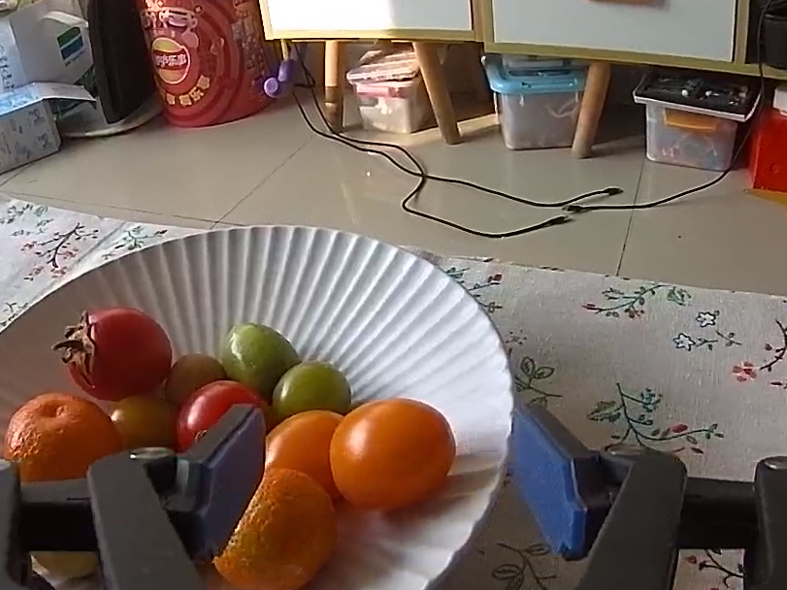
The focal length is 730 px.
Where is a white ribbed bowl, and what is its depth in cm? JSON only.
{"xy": [363, 304], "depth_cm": 27.9}
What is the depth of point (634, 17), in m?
0.938
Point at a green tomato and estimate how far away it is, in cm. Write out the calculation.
Position in the image: (314, 387)
Endpoints: (273, 393), (348, 385)
Size in the image = √((348 - 273)² + (393 - 385)²) = 75 px
Real size ≈ 2.6 cm
Depth = focal length × real size / size in the image = 730 × 2.6 / 75 = 25.3 cm
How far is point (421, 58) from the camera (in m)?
1.141
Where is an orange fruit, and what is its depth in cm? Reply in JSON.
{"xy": [282, 540], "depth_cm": 17.4}
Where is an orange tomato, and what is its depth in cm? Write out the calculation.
Position in the image: (390, 452)
Endpoints: (330, 454), (454, 454)
Size in the image = 454 - 330 = 124 px
Real size ≈ 3.5 cm
Depth = focal length × real size / size in the image = 730 × 3.5 / 124 = 20.6 cm
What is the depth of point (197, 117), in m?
1.388
